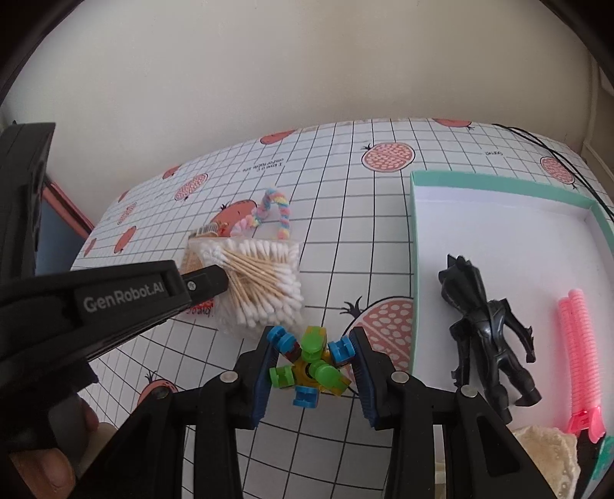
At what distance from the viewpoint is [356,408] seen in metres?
0.123

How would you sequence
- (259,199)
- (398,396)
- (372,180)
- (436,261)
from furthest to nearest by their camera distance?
(259,199)
(372,180)
(436,261)
(398,396)

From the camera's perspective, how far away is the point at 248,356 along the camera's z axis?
0.093 meters

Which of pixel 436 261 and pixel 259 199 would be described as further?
pixel 259 199

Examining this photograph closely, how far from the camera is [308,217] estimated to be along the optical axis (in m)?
0.223

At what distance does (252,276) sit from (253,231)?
3.70 inches

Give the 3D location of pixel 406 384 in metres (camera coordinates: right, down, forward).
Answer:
(0.034, 0.040, 0.073)

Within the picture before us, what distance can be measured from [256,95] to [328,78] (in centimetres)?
14.4

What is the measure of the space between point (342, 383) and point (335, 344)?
1.8 cm

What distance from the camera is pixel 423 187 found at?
18.0 cm

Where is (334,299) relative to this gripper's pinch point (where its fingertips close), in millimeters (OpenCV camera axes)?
(15, -16, 39)

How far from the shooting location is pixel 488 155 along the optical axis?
0.206m

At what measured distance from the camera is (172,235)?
0.292 meters

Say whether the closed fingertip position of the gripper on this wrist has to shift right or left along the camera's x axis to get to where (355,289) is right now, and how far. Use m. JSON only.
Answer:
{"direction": "right", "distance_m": 0.031}

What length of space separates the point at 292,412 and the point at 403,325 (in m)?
0.091

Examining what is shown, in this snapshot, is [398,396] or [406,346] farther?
[406,346]

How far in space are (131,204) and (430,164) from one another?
65.4 centimetres

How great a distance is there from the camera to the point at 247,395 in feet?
0.234

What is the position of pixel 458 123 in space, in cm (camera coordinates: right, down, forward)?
(22.5, -22.5, 25.5)

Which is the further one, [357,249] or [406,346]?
[357,249]

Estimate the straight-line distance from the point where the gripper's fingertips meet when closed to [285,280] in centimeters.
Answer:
4.9

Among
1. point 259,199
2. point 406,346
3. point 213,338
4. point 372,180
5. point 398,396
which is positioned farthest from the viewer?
point 259,199

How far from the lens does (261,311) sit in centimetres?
14.8

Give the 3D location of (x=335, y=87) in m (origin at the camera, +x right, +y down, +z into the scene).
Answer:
(0.044, -0.321, 0.321)

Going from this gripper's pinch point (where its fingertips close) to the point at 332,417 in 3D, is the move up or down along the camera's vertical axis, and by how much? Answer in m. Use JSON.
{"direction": "down", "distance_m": 0.053}

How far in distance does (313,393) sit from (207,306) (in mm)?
142

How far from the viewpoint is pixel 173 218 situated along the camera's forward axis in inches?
12.47
